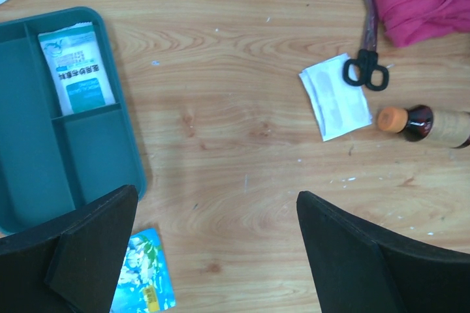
> Would panning the wrist camera slightly right bring the white packet located at 68,45 nearer the image centre?
[A] yes
[B] no
[B]
> Of the two ends of the x-interval covering the white packet located at 68,45 and the brown bottle located at 447,128, which, right or left, is set by the white packet located at 68,45?
[A] left
[B] right
[A]
> With a gradient filter shading the lower part of the frame, which of the brown bottle located at 447,128 or the white packet located at 68,45 receives heavier shading?
[A] the white packet
[B] the brown bottle
[B]
> If I poke the brown bottle located at 447,128 on its left side, will it slide toward the centre of the photo?
[A] no
[B] yes
[A]
